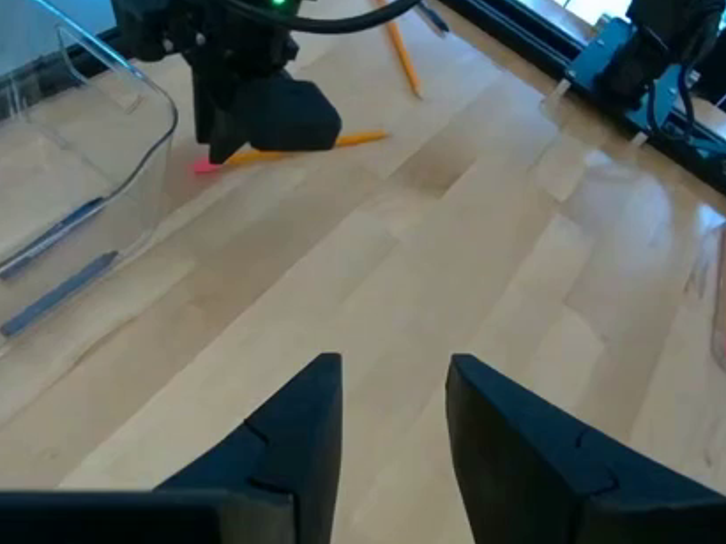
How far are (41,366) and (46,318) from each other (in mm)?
33

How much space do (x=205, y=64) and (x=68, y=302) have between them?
0.578 feet

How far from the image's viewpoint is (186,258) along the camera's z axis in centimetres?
40.8

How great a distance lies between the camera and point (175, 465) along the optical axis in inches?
12.90

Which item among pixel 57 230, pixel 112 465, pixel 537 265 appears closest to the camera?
pixel 112 465

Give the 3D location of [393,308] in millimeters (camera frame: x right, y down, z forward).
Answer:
(23, 28, 441)

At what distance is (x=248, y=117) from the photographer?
0.33 m

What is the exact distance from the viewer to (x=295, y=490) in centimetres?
6.1

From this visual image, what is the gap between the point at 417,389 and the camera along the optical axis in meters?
0.41

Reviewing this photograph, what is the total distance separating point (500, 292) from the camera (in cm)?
48.3

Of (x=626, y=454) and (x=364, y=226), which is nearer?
(x=626, y=454)

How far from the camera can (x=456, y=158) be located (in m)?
0.56

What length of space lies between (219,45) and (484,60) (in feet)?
1.37

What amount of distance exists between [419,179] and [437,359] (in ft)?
0.60

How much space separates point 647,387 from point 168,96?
466mm

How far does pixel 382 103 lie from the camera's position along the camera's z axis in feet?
1.89

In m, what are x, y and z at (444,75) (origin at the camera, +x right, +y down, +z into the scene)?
(0.088, -0.216, 0.637)

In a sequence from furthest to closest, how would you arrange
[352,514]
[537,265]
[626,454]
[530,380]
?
[537,265], [530,380], [352,514], [626,454]

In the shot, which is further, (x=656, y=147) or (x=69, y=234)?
(x=656, y=147)

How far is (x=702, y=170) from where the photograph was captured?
66.9 centimetres

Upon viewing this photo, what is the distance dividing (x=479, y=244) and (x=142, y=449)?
1.050 ft

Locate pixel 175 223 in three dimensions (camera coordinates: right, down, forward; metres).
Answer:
(-0.140, -0.036, 0.422)
